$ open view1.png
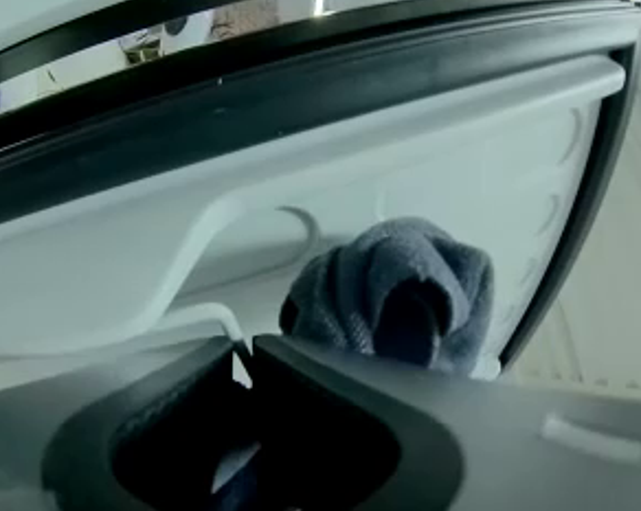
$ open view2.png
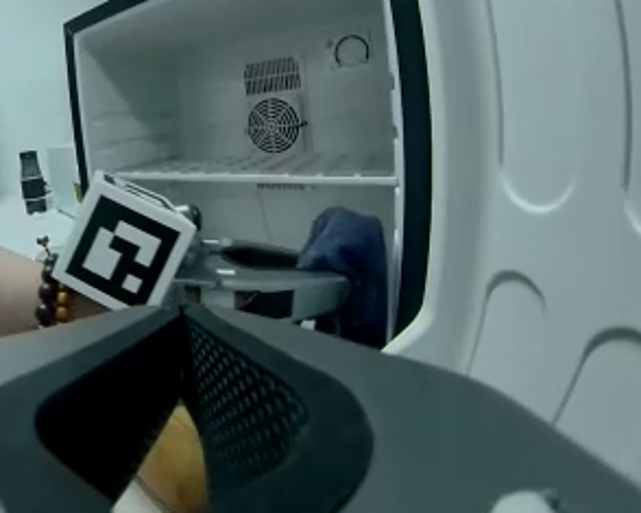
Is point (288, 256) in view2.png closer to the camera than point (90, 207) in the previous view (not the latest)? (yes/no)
No.
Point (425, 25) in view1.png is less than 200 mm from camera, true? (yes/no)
Yes.
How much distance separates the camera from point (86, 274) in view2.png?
~157 mm.
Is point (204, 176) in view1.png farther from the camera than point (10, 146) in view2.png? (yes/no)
No.
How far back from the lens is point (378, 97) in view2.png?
~416 mm.
